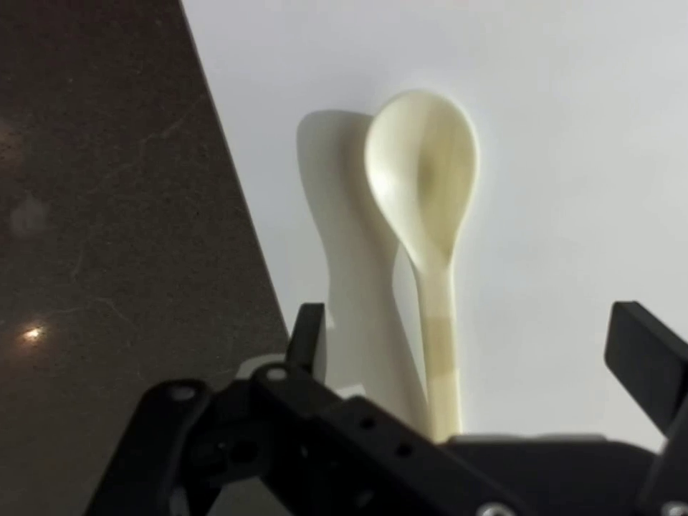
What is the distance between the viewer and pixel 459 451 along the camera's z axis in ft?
0.295

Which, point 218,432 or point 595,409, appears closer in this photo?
point 218,432

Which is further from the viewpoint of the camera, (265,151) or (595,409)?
(595,409)

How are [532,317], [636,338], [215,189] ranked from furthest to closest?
[215,189], [532,317], [636,338]

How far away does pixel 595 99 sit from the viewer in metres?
0.168

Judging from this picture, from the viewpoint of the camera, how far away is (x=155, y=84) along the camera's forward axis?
828 millimetres

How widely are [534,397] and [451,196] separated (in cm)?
8.0

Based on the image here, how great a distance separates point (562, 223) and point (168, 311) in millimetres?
824

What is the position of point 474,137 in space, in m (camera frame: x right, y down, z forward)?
(0.041, -0.038, 0.163)

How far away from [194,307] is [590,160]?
32.08 inches

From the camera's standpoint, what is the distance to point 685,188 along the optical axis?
0.572 ft

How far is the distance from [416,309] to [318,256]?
0.124 feet

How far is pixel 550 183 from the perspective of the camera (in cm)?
17.2

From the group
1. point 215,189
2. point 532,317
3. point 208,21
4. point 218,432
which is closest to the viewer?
point 218,432

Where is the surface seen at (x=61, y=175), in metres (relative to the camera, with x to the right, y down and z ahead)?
(-0.444, -0.129, 0.852)

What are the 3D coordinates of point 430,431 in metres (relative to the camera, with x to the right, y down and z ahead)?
(0.031, 0.062, 0.185)

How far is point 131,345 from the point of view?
2.995 feet

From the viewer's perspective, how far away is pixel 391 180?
16.5 cm

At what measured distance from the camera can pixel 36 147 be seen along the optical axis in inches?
33.19

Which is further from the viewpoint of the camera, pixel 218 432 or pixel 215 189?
pixel 215 189

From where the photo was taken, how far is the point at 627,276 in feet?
0.588

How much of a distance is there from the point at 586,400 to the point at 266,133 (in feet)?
0.479

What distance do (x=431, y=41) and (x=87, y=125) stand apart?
2.655ft
